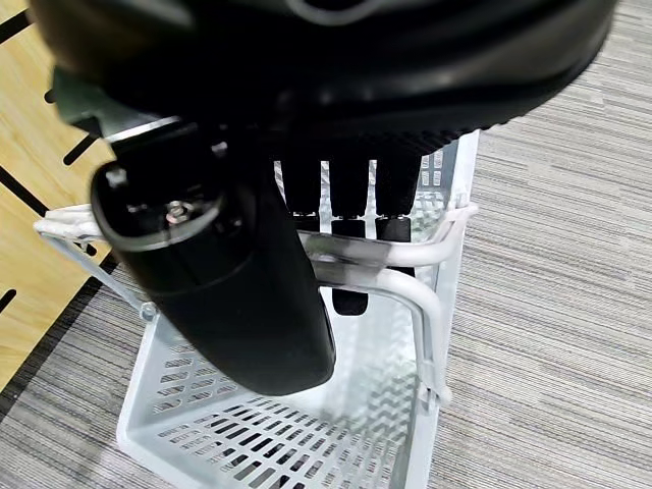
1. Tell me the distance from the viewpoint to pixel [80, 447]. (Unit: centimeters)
56.4 cm
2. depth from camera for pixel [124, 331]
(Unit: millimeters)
674 mm
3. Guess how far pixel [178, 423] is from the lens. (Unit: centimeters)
29.6 cm
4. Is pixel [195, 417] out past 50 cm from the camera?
No
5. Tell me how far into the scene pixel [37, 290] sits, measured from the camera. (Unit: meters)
0.511 m
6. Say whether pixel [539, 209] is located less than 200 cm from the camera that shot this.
Yes
